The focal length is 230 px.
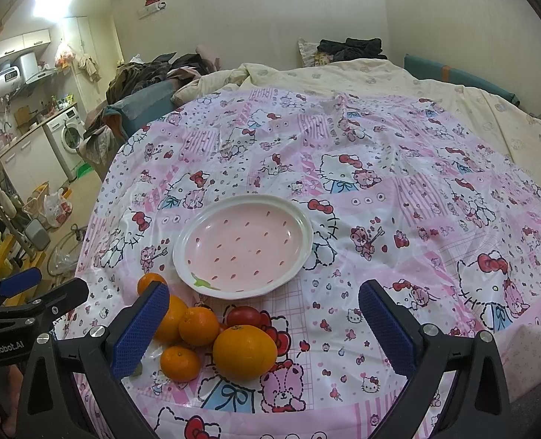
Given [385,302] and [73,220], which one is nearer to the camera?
[385,302]

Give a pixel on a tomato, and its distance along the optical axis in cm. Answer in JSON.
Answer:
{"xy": [243, 316], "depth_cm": 23.8}

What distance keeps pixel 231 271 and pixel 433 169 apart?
433 mm

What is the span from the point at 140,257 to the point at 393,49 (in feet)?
6.293

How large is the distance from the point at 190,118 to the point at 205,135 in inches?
4.21

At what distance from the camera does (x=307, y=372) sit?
0.619 ft

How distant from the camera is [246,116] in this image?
0.637 metres

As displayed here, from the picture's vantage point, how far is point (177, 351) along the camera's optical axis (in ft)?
0.651

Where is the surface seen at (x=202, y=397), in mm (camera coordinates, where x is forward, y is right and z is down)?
(172, -67, 180)

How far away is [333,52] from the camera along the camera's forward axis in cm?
120.7

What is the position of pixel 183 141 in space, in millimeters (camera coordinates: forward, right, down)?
(580, -239, -216)

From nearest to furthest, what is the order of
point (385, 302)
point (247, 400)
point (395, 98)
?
point (385, 302), point (247, 400), point (395, 98)

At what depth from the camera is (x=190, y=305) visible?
10.74 inches

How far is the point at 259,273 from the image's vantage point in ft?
0.987

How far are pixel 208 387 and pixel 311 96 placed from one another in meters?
0.939

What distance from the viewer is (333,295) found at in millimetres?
249

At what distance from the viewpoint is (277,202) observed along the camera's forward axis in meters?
0.376

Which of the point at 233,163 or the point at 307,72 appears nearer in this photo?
the point at 233,163
